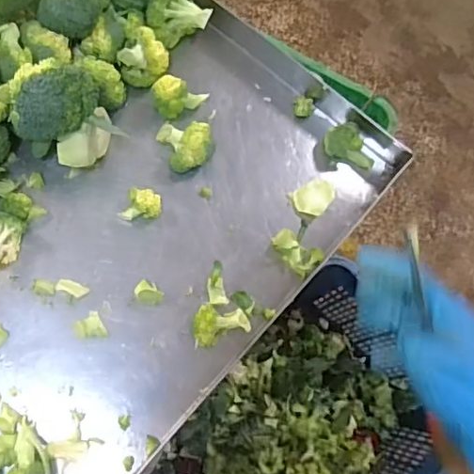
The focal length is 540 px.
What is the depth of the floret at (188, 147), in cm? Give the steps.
Edge pixels: (156, 139), (213, 139)
Actual span ≈ 5.5 cm
Apparent span = 213 - 156 = 57 px
Depth = focal length * actual span / apparent span = 540 * 5.5 / 57 = 52.1 cm
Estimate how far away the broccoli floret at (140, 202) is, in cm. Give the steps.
Edge pixels: (119, 214), (160, 214)
Actual span ≈ 3.9 cm
Apparent span = 160 - 119 = 41 px
Depth = focal length * actual span / apparent span = 540 * 3.9 / 41 = 51.4 cm
